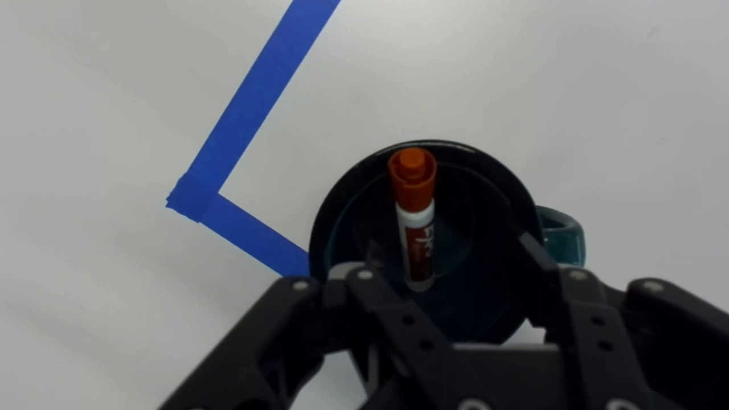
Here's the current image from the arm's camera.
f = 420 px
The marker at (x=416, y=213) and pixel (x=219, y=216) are 161 mm apart.
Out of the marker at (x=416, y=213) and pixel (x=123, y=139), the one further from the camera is pixel (x=123, y=139).
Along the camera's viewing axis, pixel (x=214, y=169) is 277 mm out.
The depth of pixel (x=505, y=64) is 255 mm.
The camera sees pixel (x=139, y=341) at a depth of 303 mm.
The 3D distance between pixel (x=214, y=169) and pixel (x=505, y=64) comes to 197 mm.
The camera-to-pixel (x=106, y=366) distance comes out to 309 mm.
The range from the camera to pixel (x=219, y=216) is 283 mm.
